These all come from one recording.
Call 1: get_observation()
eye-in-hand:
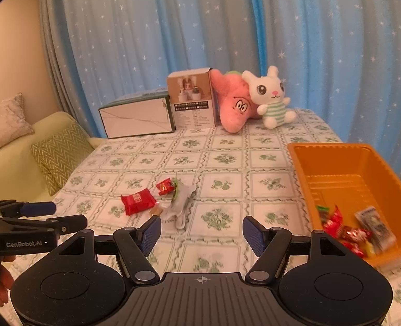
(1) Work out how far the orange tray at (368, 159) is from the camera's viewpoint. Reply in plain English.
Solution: Its depth is about 29.7 centimeters.
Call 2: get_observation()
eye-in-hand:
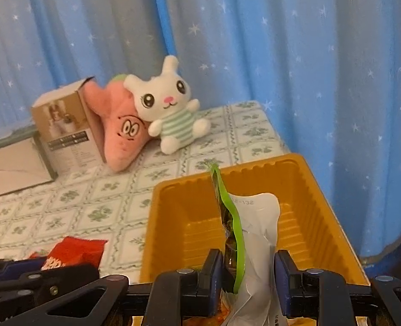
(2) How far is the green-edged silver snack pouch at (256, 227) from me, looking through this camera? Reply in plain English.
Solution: It's roughly 13.3 centimeters from the lens.
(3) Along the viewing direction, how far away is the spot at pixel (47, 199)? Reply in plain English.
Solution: Close to 63.5 centimeters.
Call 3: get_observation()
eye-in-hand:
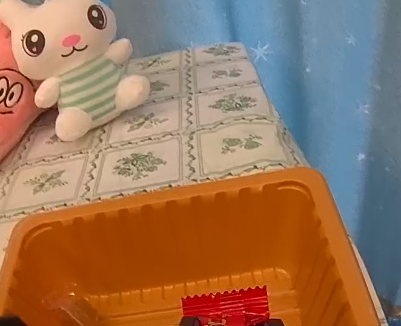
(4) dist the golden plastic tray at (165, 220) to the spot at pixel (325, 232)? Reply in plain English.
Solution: ~10.5 centimeters
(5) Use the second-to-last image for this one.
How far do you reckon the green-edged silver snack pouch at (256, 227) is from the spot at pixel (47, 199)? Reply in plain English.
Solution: Roughly 61.9 centimeters in a straight line.
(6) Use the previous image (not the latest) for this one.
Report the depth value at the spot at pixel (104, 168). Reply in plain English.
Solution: Close to 68.5 centimeters.
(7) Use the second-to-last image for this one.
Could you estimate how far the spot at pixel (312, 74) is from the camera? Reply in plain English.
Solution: About 78.6 centimeters from the camera.
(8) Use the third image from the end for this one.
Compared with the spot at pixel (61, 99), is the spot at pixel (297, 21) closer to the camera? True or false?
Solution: true
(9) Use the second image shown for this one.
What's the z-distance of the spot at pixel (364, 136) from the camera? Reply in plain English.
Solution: Roughly 80.6 centimeters.
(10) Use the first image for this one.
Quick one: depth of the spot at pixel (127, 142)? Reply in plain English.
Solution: It's 61.8 centimeters away.
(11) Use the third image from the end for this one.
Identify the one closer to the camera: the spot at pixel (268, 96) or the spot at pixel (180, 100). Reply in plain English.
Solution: I'd say the spot at pixel (268, 96).
